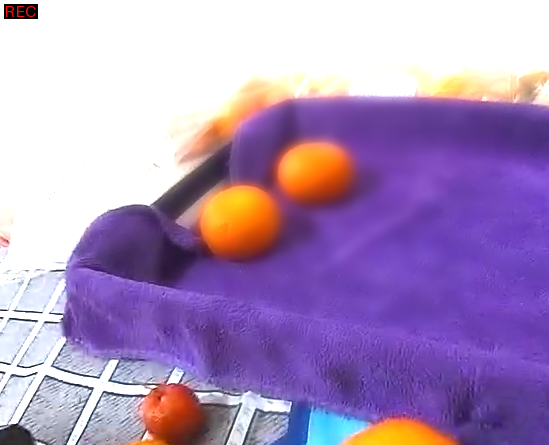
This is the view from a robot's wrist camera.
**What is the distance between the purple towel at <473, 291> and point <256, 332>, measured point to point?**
9.0 centimetres

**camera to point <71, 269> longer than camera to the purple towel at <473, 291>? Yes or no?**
yes

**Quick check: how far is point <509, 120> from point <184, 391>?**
23.2 centimetres

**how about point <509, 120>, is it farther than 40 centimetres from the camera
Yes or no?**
no

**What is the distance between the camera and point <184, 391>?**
16.6 centimetres

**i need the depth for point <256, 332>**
15.6 centimetres

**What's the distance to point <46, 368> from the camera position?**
22.8 centimetres

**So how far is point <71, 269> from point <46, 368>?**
5.6 centimetres

